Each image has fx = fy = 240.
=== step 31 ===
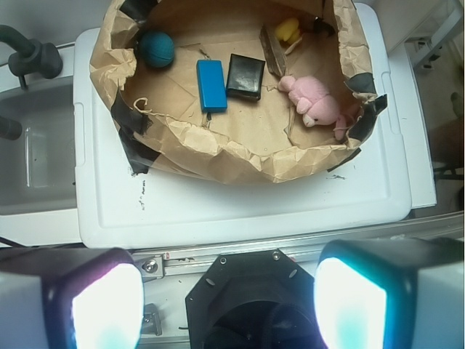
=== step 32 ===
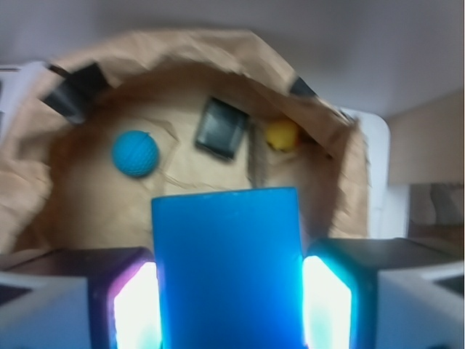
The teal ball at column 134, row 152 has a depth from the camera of 22.1 centimetres.
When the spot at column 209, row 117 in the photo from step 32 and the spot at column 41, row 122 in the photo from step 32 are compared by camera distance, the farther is the spot at column 209, row 117 in the photo from step 32.
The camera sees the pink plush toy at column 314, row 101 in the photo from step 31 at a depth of 27.1 centimetres.
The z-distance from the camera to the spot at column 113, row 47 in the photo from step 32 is 15.0 centimetres.
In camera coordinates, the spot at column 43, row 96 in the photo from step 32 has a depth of 13.2 centimetres.
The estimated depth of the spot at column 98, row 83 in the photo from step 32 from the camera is 15.3 centimetres.
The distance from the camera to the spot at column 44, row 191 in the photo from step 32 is 13.2 centimetres.
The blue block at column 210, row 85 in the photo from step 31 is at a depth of 28.9 centimetres.
